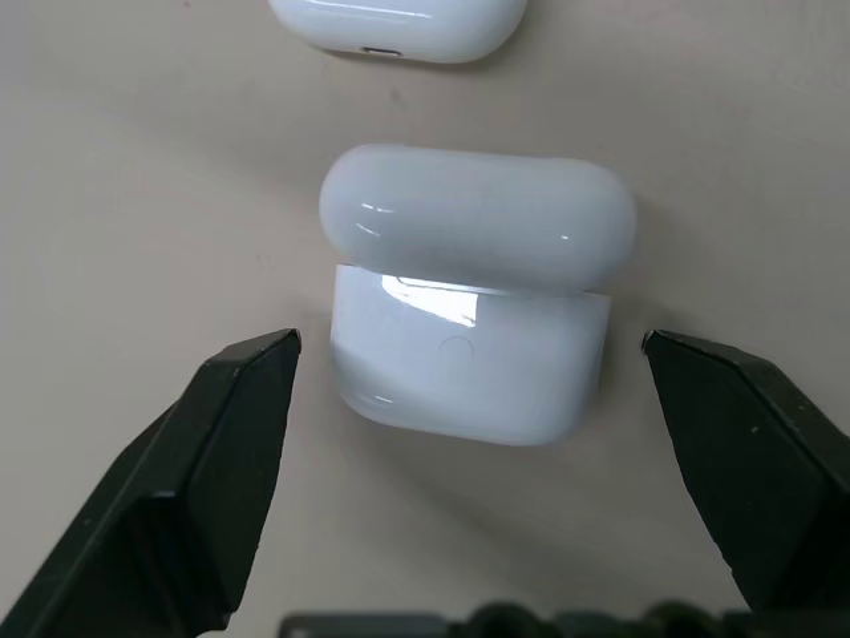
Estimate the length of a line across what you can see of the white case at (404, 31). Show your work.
Real size ≈ 3.9 cm
Endpoints: (294, 31), (513, 31)
Apparent size = 513 - 294 = 219 px
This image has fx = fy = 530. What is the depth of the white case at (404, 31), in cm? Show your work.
Depth = focal length × real size / apparent size = 530 × 3.9 / 219 = 9.4 cm
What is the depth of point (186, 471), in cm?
6.0
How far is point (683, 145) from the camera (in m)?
0.095
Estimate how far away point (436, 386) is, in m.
0.089
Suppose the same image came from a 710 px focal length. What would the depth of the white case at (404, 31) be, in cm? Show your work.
Depth = focal length × real size / apparent size = 710 × 3.9 / 219 = 12.6 cm
